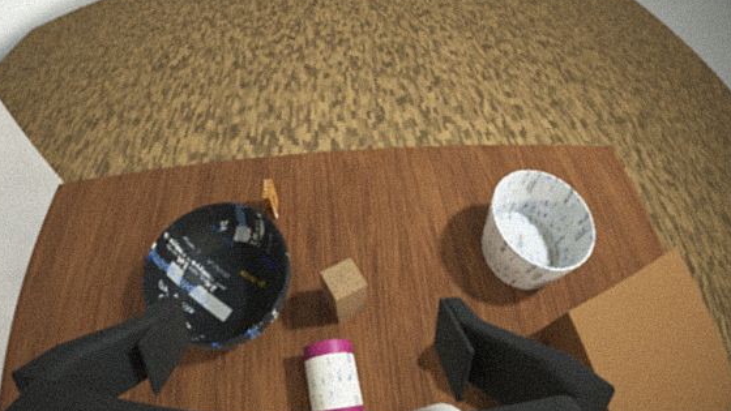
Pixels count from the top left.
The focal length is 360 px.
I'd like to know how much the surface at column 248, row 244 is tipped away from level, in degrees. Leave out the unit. 45
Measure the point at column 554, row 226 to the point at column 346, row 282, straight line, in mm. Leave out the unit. 316
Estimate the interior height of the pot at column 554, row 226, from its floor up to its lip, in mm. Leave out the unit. 77
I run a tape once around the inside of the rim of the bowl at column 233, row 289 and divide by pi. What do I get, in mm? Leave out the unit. 165
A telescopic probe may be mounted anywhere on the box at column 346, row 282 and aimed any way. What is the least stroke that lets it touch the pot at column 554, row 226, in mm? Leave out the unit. 160
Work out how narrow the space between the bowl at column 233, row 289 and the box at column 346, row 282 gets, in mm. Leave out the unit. 31
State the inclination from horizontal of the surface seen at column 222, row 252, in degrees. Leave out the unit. 38
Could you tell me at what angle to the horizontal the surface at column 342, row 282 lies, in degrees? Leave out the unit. 0
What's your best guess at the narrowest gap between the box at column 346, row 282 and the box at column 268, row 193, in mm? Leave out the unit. 133
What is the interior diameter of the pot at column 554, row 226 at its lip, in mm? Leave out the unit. 138
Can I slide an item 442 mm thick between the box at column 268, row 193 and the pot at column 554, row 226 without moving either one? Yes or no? No
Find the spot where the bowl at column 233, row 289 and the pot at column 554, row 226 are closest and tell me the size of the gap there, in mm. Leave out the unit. 230
